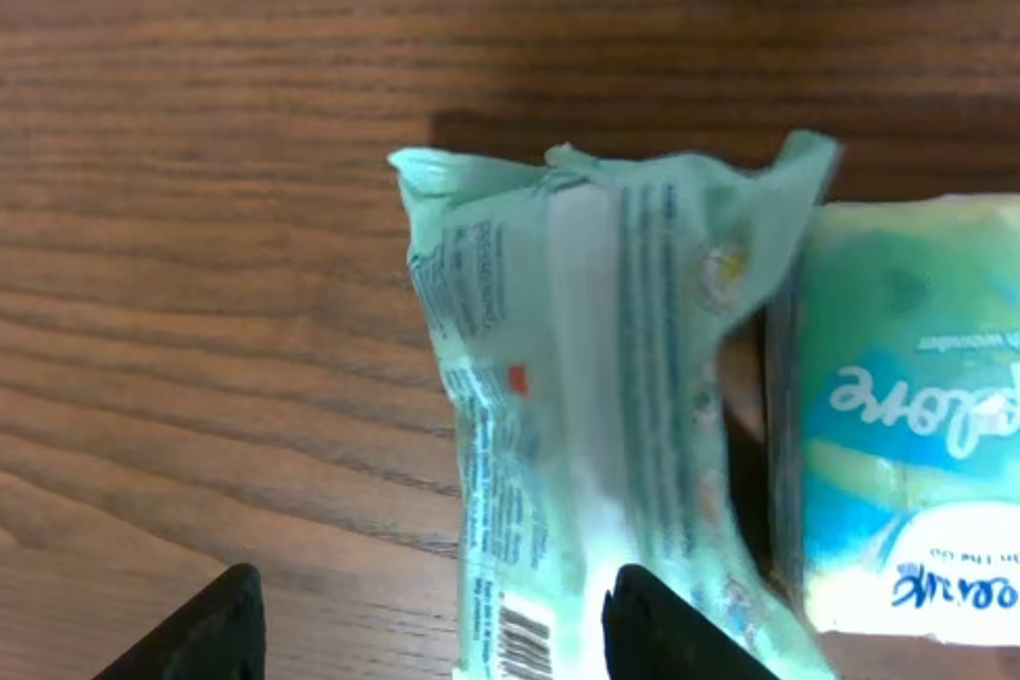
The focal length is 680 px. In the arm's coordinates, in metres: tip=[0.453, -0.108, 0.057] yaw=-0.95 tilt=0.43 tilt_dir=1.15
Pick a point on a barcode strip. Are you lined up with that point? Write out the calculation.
Barcode strip: at (522, 633)
Going straight down, the gripper lands at: (467, 528)
Error right in the picture ≈ 0.011 m
Error up in the picture ≈ -0.019 m
Picture right, in the arm's axes = (cos(yaw), sin(yaw)) = (cos(-0.95), sin(-0.95)) = (0.582, -0.813)
Picture up, in the arm's axes = (-sin(yaw), cos(yaw)) = (0.813, 0.582)
Move = error right × picture right + error up × picture up = 0.011 × (0.582, -0.813) + (-0.019) × (0.813, 0.582) = (-0.009, -0.020) m
Target = tip + move = (0.453, -0.108) + (-0.009, -0.020) = (0.444, -0.128) m
Length of the move = √((-0.009)² + (-0.020)²) = 0.022 m
Lined up (within 0.02 m)? 0.022 ≥ 0.02, so no
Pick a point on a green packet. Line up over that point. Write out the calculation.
Green packet: at (593, 261)
Going straight down, the gripper lands at: (467, 528)
Error right in the picture ≈ 0.022 m
Error up in the picture ≈ 0.050 m
Picture right, in the arm's axes = (cos(yaw), sin(yaw)) = (cos(-0.95), sin(-0.95)) = (0.582, -0.813)
Picture up, in the arm's axes = (-sin(yaw), cos(yaw)) = (0.813, 0.582)
Move = error right × picture right + error up × picture up = 0.022 × (0.582, -0.813) + 0.050 × (0.813, 0.582) = (0.053, 0.011) m
Target = tip + move = (0.453, -0.108) + (0.053, 0.011) = (0.506, -0.097) m
Length of the move = √(0.053² + 0.011²) = 0.054 m
Lined up before the move (within 0.02 m)? 0.054 ≥ 0.02, so no
